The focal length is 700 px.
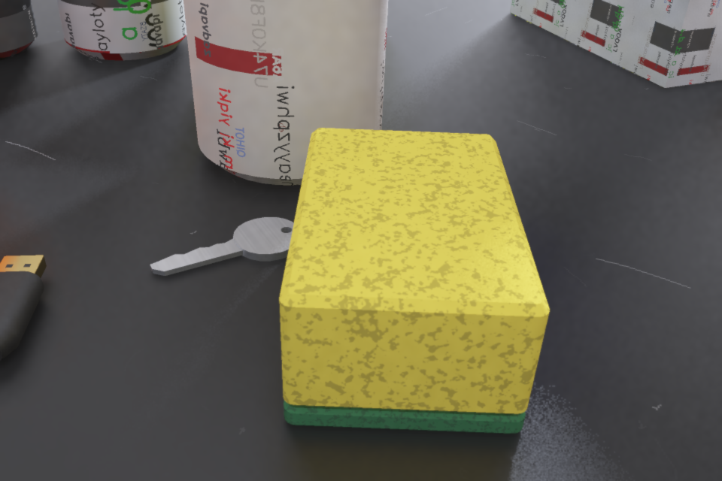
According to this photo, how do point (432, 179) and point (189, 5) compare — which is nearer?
point (432, 179)

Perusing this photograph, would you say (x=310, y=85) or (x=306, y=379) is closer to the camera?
(x=306, y=379)

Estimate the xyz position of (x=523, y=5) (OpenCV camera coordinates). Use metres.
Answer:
(0.112, -0.161, 0.481)

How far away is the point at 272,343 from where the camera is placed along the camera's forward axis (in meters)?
0.200

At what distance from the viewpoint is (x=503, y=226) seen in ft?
0.592

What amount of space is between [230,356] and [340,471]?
0.162 feet

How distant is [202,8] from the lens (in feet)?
0.803

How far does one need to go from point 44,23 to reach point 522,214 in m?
0.340

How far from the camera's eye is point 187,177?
0.920 ft

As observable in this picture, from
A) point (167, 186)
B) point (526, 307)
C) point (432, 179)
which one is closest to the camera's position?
point (526, 307)

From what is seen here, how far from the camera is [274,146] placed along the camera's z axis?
10.31 inches

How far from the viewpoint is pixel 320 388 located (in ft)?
0.548

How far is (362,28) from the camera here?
0.251 metres

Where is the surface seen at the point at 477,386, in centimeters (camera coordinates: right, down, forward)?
(2.7, 3.4, 16.5)

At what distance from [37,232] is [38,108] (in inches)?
4.50

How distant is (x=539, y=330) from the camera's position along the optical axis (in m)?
0.156

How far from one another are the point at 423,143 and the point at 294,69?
58mm
